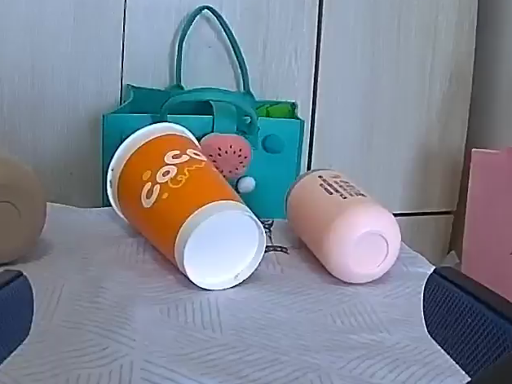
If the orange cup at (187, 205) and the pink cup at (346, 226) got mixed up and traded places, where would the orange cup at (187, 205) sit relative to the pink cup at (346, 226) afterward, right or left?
right
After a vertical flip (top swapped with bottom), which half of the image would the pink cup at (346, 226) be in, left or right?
right
